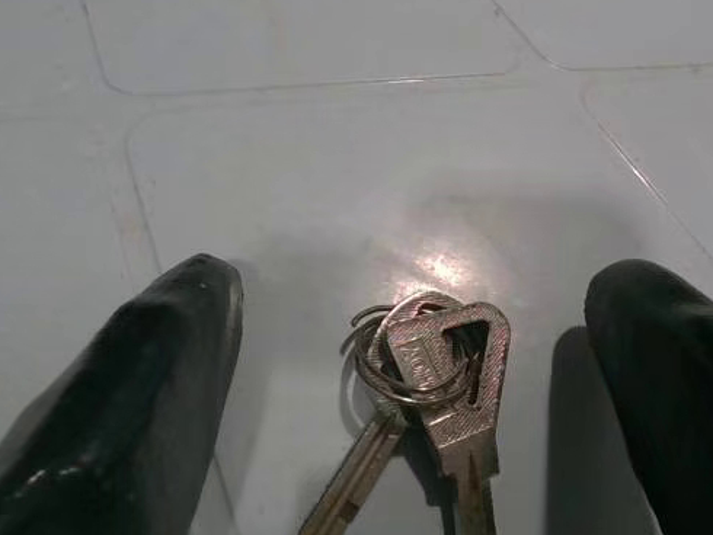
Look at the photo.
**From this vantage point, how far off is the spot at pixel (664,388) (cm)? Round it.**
Around 8 centimeters.

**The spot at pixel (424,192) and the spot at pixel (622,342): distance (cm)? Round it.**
Around 5 centimeters.

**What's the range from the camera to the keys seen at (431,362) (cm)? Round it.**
Around 10 centimeters.

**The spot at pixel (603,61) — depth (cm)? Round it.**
Around 16 centimeters.

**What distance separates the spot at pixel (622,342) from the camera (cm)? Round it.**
Around 9 centimeters.

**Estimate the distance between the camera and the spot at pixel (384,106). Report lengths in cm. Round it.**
Around 14 centimeters.

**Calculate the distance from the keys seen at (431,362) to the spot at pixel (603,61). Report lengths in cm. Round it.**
Around 11 centimeters.

